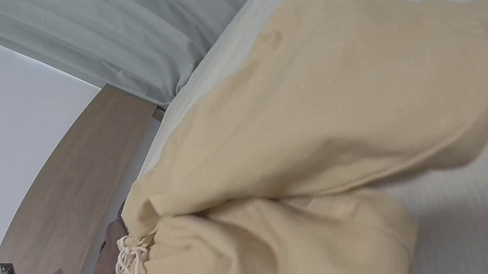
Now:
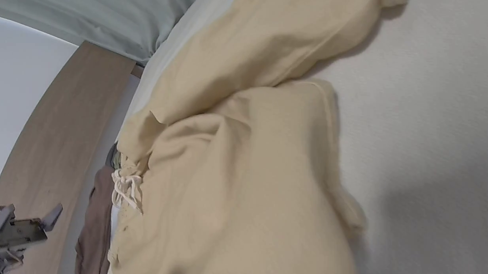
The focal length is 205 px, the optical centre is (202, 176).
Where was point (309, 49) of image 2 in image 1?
[391, 163]
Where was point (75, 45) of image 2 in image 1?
[97, 88]
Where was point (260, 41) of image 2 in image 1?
[301, 144]
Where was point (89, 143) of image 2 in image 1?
[106, 187]
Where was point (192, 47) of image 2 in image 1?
[198, 118]
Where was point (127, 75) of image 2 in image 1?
[148, 118]
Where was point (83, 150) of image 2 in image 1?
[100, 194]
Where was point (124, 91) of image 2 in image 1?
[145, 135]
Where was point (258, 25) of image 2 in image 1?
[294, 105]
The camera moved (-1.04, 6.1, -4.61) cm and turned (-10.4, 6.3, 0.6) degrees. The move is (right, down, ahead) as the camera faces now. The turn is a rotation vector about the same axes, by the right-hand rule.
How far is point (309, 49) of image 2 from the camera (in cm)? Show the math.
Same point in image 1: (391, 163)
Lens distortion: too large to triangulate
Depth ≈ 10.0 cm
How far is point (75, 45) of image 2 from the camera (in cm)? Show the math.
Same point in image 1: (97, 88)
Lens distortion: too large to triangulate
Depth ≈ 108.2 cm
